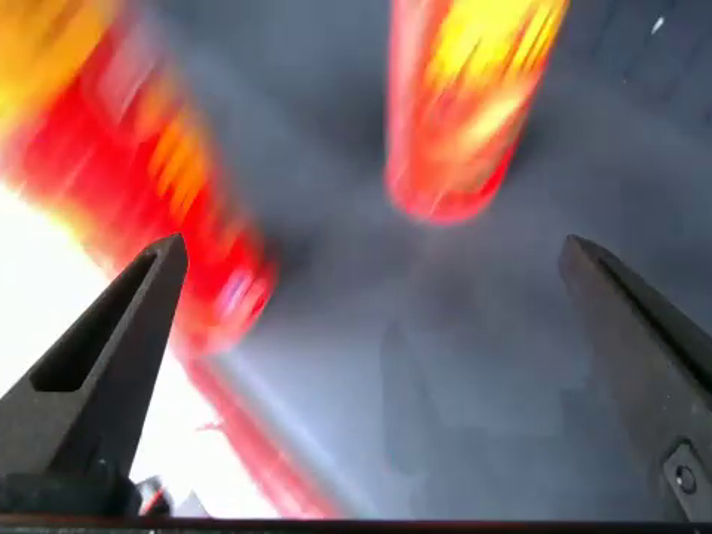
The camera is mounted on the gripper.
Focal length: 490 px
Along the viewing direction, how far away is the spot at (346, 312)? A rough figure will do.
The spot at (346, 312) sits 26 cm from the camera.
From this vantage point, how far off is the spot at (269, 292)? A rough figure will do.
The camera is separated from the spot at (269, 292) by 27 cm.
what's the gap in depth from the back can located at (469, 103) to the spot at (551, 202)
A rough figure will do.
Measured from the camera, the spot at (551, 202) sits behind the back can located at (469, 103) by 9 cm.
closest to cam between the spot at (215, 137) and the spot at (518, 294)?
In this photo, of the spot at (215, 137) and the spot at (518, 294), the one closer to the camera is the spot at (518, 294).
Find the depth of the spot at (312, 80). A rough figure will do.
The photo places the spot at (312, 80) at a depth of 33 cm.
